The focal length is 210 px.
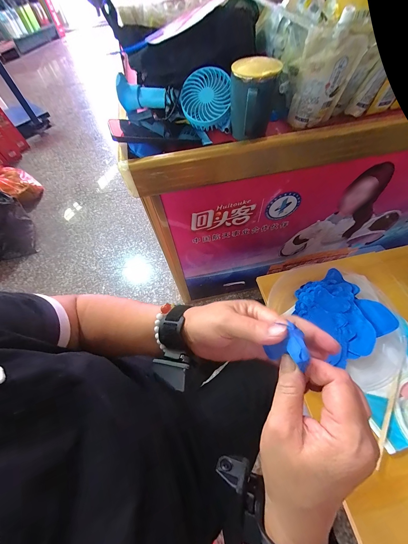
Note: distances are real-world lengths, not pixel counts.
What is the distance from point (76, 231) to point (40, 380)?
1166mm

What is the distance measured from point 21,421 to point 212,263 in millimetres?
600

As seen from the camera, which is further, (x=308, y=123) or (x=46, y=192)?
(x=46, y=192)

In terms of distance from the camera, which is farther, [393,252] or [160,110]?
[393,252]

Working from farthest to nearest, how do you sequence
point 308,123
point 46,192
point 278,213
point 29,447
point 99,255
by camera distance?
point 46,192, point 99,255, point 278,213, point 308,123, point 29,447

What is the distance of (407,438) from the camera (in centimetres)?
32.7

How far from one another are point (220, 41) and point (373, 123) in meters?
0.319

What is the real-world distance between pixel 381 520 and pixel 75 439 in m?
0.426

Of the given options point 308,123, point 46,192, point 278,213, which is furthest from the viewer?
point 46,192

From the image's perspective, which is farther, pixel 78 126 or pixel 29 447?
pixel 78 126

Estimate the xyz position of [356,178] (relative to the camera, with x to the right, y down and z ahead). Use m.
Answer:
(0.361, -0.222, 0.502)

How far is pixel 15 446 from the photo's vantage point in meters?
0.148

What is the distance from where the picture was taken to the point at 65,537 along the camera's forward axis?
0.136 metres

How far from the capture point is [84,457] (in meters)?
0.168

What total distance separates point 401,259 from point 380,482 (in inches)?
16.85

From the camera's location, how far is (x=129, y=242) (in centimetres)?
112.0

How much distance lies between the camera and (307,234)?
0.657 m

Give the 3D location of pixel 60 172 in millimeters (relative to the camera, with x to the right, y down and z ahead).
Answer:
(-911, -628, 1338)

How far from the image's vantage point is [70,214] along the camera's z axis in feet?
3.915

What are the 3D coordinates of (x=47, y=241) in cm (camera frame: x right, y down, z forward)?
(-83.6, -16.2, 112.9)

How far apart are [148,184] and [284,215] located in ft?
1.202

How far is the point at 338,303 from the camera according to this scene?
420 millimetres

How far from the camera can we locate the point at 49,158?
1355mm
